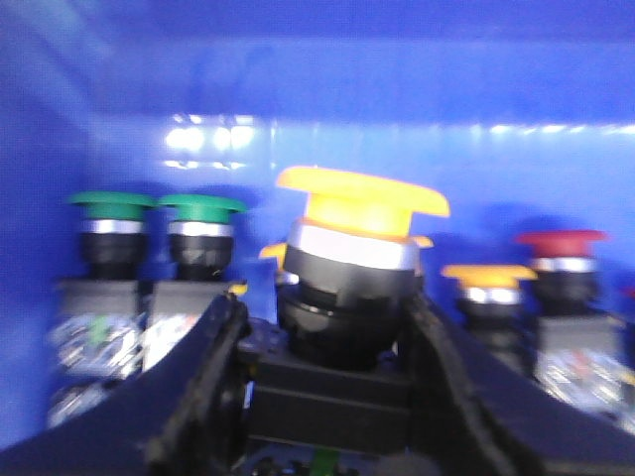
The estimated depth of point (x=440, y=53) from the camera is 25.6 cm.
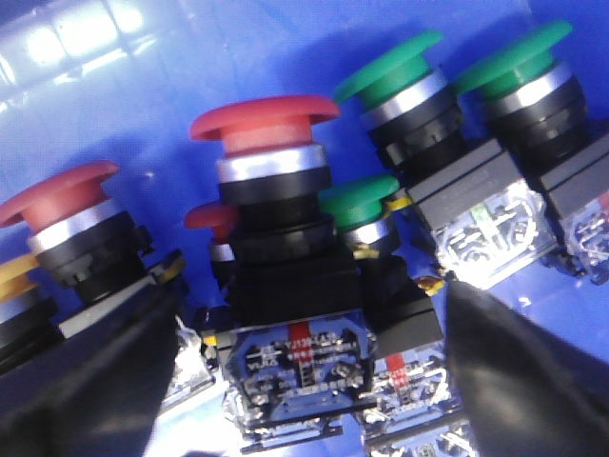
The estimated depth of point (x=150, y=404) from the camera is 10.1 cm.
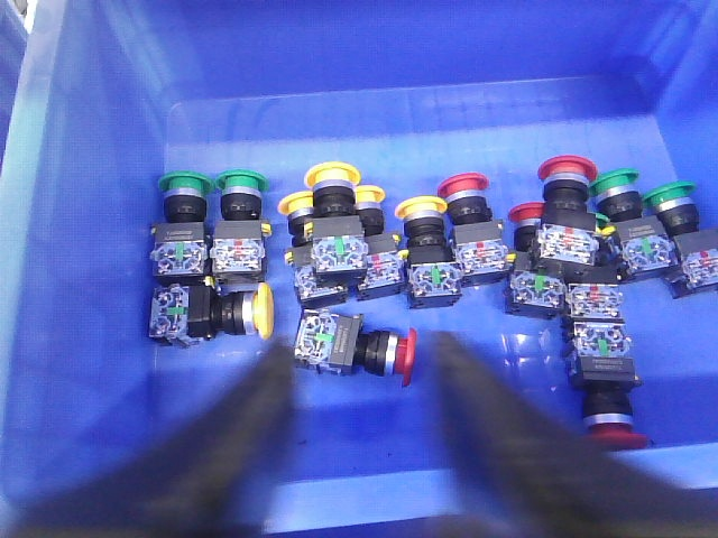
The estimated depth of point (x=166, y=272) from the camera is 36.3 cm.
